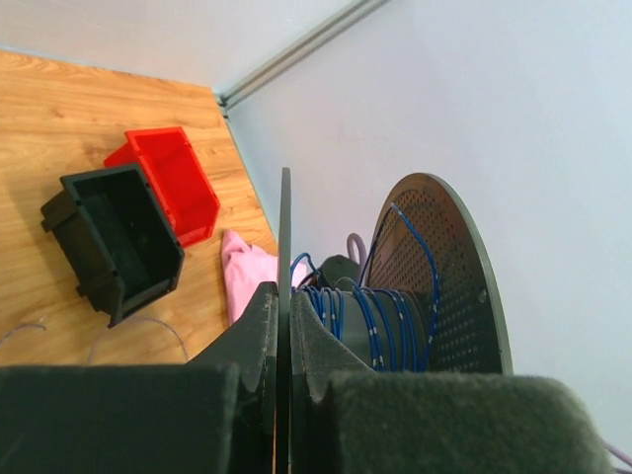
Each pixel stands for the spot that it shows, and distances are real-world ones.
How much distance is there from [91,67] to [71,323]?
41.3 cm

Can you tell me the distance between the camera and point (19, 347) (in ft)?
1.40

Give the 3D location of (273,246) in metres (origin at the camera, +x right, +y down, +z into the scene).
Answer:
(-0.093, 0.020, 0.910)

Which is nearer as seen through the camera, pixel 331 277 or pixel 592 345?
pixel 331 277

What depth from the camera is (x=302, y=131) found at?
942 mm

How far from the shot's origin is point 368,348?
17.3 cm

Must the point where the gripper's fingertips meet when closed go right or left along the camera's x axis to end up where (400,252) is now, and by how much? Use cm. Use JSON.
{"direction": "right", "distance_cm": 5.0}

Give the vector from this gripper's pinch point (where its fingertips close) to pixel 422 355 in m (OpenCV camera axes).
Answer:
(0.052, 0.026, 0.019)

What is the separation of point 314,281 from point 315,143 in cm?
58.0

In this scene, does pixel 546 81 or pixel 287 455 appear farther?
pixel 546 81

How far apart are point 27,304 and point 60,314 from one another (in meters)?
0.04

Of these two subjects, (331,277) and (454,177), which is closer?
(331,277)

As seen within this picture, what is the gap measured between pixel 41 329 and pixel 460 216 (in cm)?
48.0

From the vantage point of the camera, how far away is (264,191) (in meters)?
1.01

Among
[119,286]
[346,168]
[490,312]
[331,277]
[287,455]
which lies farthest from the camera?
[346,168]

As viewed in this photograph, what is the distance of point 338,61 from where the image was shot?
2.895 ft

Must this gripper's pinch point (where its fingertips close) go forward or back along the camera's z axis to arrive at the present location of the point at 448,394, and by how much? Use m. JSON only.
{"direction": "back", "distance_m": 0.115}

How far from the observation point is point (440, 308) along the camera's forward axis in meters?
0.16

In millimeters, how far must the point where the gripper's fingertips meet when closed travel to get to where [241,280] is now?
607

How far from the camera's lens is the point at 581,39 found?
2.327ft

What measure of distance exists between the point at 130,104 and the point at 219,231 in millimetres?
265

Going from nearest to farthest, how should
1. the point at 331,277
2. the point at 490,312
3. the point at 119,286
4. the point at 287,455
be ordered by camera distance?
the point at 287,455, the point at 490,312, the point at 331,277, the point at 119,286

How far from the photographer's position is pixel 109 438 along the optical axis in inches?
1.16

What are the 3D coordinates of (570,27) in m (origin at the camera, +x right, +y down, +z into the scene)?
(0.408, -0.338, 0.712)

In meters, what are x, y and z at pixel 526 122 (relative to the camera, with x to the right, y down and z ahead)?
(0.364, -0.198, 0.764)

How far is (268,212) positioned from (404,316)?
852mm

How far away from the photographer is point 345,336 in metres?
0.18
